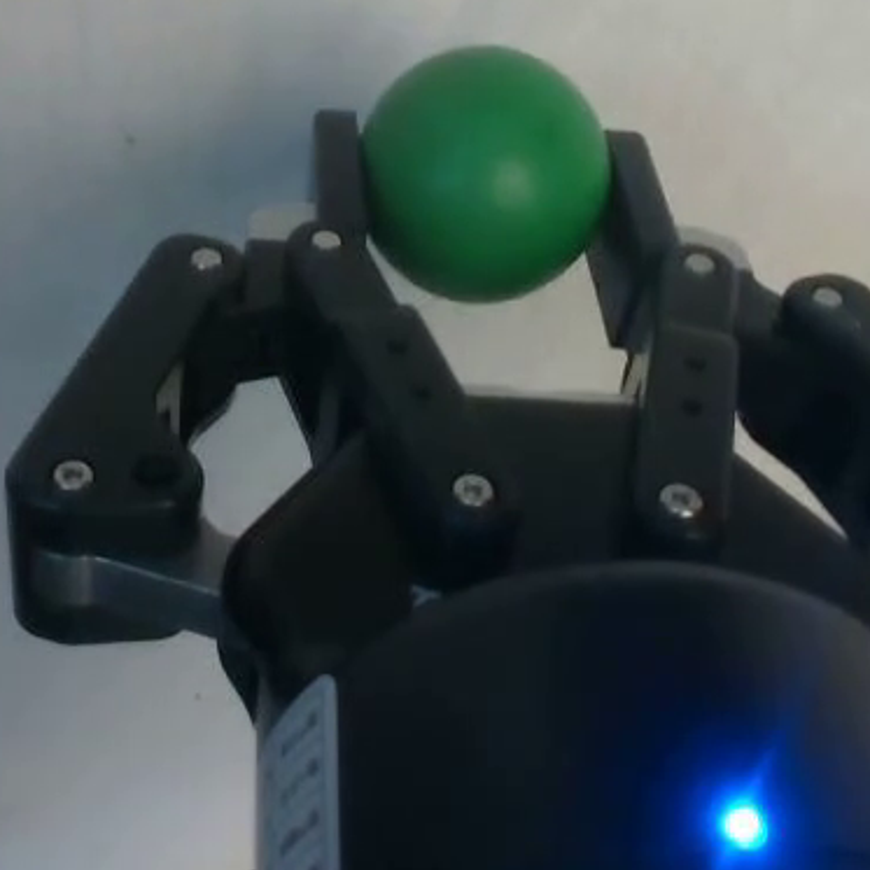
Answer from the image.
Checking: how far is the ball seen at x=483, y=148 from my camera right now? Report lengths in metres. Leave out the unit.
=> 0.198
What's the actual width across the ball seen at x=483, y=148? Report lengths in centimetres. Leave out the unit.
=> 3.4
